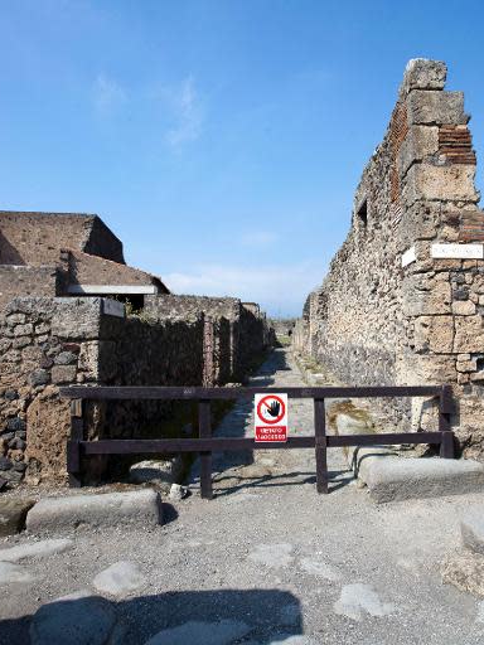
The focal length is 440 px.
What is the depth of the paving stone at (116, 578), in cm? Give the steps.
Edge pixels: (95, 589), (141, 570)
Real size ~ 35.0 cm
Apparent size = sqrt((141 - 95)**2 + (589 - 570)**2) = 50 px
Distance = focal length * real size / apparent size = 440 * 35.0 / 50 = 308.0 cm
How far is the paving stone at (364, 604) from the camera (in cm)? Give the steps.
Edge pixels: (339, 592), (393, 612)
Real size ~ 36.2 cm
Apparent size = sqrt((393 - 339)**2 + (612 - 592)**2) = 58 px
Distance = focal length * real size / apparent size = 440 * 36.2 / 58 = 274.6 cm
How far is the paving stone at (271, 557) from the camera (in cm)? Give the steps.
Edge pixels: (248, 557), (293, 555)
Real size ~ 34.9 cm
Apparent size = sqrt((293 - 248)**2 + (557 - 555)**2) = 45 px
Distance = focal length * real size / apparent size = 440 * 34.9 / 45 = 341.2 cm
